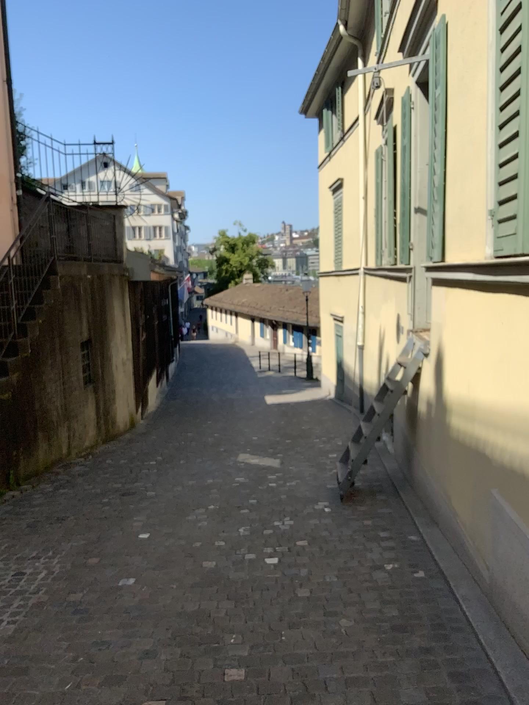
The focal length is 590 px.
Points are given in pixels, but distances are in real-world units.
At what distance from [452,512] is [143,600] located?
1.97m

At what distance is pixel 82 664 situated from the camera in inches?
108

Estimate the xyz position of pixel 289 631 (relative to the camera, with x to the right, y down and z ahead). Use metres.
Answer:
(0.12, 1.39, 2.94)

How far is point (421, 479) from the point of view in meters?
4.74

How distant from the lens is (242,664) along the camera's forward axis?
8.71 ft

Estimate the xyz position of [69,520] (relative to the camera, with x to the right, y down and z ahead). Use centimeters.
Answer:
(-166, 143, 500)

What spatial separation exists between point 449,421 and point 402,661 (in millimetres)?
1708

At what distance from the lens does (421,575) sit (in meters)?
3.51

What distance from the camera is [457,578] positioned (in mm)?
3340

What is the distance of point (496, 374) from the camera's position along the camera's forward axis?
2.88 metres

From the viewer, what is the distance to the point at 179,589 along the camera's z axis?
349cm

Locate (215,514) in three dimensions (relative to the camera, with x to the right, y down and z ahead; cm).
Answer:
(-42, 138, 497)

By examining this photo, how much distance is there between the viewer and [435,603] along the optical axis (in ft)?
10.3

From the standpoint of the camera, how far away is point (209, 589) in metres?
3.47

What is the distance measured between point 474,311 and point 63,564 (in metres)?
3.09
